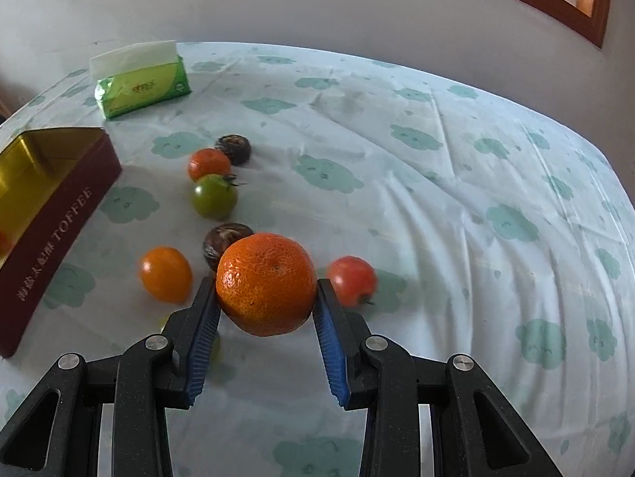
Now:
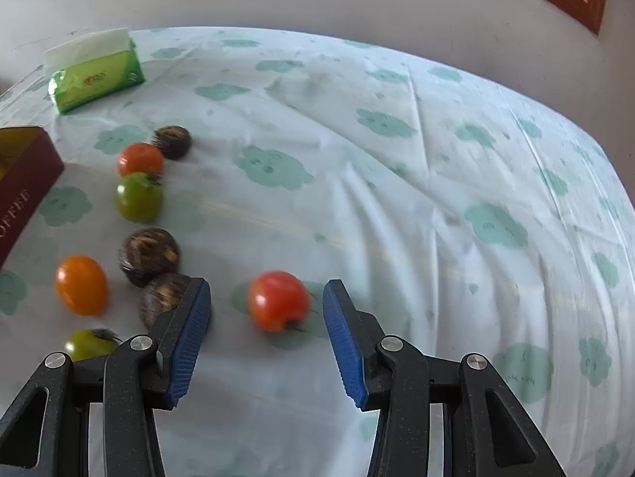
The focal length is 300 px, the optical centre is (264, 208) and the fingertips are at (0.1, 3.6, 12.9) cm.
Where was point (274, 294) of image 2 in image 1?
[349, 274]
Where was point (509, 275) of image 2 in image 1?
[525, 264]
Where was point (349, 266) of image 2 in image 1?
[400, 254]
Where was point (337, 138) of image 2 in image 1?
[378, 150]
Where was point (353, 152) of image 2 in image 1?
[393, 161]
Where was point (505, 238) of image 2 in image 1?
[520, 234]
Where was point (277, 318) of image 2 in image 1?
[354, 294]
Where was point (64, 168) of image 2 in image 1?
[122, 170]
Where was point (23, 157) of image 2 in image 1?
[87, 156]
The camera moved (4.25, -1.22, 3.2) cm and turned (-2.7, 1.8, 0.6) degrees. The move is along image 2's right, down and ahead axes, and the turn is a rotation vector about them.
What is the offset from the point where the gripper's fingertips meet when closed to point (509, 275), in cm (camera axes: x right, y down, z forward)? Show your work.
Match in image 1: (525, 264)
Lens distortion: large, but it has little effect on this depth
With the camera's turn undone = (525, 264) rotated by (2.7, -1.8, -0.6) degrees = (508, 246)
Shift in y = 246 - 275 = -29 px
Pixels from centre = 246 - 208 = 38 px
Depth = (focal length * move down - pixels from centre * move ahead) / shift = (300 * (-1.22) - 38 * 3.2) / (-29) = (-366 - 121.6) / (-29) = -487.6 / (-29) = 16.8 cm
Right of the camera ~ 18.8 cm
Down from the camera ~ 5.1 cm
Offset = (right, down, depth) - fingertips = (18.8, 5.1, 16.8) - (0.1, 3.6, 12.9) = (18.7, 1.5, 3.9) cm
Would the fingertips close on that exact spot? no
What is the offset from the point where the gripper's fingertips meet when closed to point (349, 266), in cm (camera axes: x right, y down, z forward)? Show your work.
Match in image 1: (400, 254)
Lens distortion: too large to triangulate
Depth ~ 18.3 cm
Right of the camera ~ 5.4 cm
Down from the camera ~ 3.7 cm
Offset = (right, down, depth) - fingertips = (5.4, 3.7, 18.3) - (0.1, 3.6, 12.9) = (5.3, 0.1, 5.4) cm
Would the fingertips close on that exact spot? no
